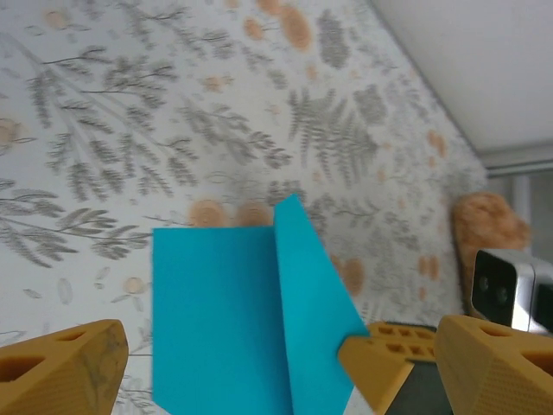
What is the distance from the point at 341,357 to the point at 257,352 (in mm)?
58

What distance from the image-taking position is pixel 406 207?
45.4 cm

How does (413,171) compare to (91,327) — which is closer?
(91,327)

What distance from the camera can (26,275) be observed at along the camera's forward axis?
0.162 meters

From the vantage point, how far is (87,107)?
18.6 centimetres

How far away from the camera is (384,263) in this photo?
1.323 feet

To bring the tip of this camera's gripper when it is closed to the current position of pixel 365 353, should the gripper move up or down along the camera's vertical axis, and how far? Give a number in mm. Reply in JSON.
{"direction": "down", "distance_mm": 47}

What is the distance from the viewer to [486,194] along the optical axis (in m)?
0.536

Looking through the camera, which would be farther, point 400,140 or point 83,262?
point 400,140

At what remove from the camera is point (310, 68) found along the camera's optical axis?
0.327 meters

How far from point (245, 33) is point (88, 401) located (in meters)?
0.268

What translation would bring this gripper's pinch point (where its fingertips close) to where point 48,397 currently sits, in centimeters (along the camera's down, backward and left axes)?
(0.2, 2.9, 4.5)

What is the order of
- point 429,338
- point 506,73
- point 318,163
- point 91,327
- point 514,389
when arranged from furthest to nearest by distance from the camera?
point 506,73 → point 318,163 → point 429,338 → point 91,327 → point 514,389

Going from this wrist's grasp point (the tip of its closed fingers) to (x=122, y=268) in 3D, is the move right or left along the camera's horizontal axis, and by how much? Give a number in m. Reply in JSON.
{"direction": "left", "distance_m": 0.088}

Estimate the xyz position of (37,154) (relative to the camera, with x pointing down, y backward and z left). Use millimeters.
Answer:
(-27, -168, 117)

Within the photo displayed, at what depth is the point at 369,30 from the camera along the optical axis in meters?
0.413

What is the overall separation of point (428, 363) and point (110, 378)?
16.0 centimetres

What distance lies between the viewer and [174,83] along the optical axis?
0.224 m

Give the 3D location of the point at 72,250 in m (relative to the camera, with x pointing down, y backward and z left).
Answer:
(0.022, -0.176, 0.105)

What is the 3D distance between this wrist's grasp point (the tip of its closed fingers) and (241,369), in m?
0.149

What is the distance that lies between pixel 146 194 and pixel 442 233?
0.486m

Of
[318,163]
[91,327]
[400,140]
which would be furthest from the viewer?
[400,140]

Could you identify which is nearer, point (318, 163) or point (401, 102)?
point (318, 163)

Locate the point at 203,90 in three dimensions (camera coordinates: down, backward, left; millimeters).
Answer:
(-83, -240, 49)

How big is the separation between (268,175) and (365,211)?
0.500 ft

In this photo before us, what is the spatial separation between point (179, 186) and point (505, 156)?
2.634 feet

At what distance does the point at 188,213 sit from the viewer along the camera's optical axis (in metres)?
0.226
